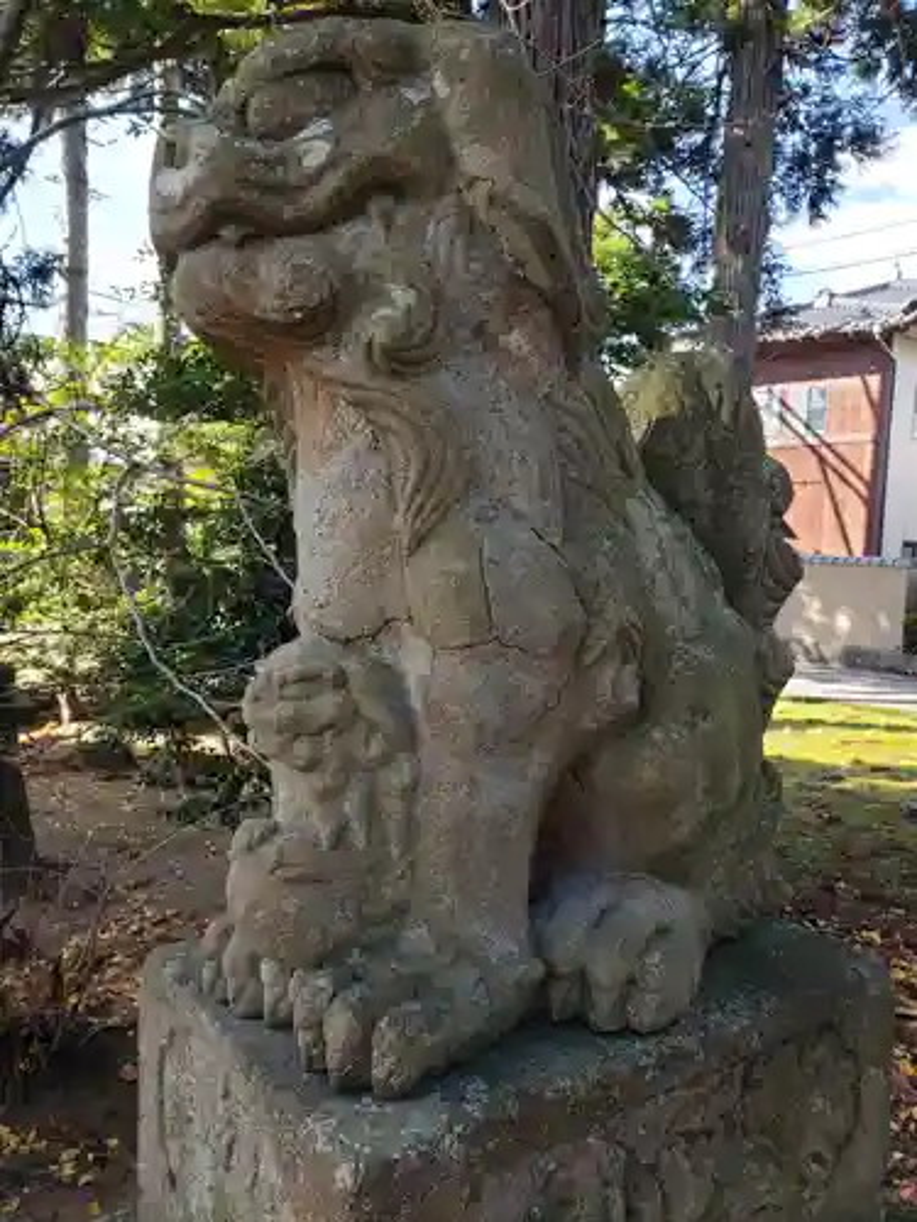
- What depth would a depth sensor at the camera report for the stone komainu statue? Measure in meters. No need to be exact. Answer in JSON.
- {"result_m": 1.4}
- What depth would a depth sensor at the camera report for the surface at (556, 658)? Measure in meters. No need to be exact. Answer in JSON.
- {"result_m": 1.4}
- What depth would a depth sensor at the camera report for the surface at (404, 702)? Measure in meters. No need to be exact. Answer in JSON.
- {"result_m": 1.4}
- What depth would a depth sensor at the camera report for the surface at (397, 866)? Measure in meters. No need to be exact. Answer in JSON.
- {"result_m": 1.4}
- What depth would a depth sensor at the camera report for the surface at (651, 424)? Measure in meters. No need to be exact. Answer in JSON.
- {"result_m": 1.7}
- Could you work out the distance between the surface at (556, 658) and the surface at (397, 866)? Measure in meters. No need to be exact. Answer in JSON.
- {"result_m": 0.2}
- Not the pixel distance, the real one: how far is the stone komainu statue @ (468, 568) from the surface at (651, 424)? Measure in meters. No need to be exact. Answer in JSON.
- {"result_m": 0.4}
